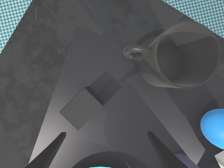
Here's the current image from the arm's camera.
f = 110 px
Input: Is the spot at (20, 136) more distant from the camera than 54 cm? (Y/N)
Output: N.
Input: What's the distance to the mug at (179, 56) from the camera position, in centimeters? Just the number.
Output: 22.1
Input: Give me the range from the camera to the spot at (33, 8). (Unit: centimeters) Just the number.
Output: 21.9
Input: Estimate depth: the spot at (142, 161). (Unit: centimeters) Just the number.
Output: 22.6
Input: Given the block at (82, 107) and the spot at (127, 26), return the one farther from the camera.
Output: spot at (127, 26)
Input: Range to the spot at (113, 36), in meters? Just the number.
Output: 0.223
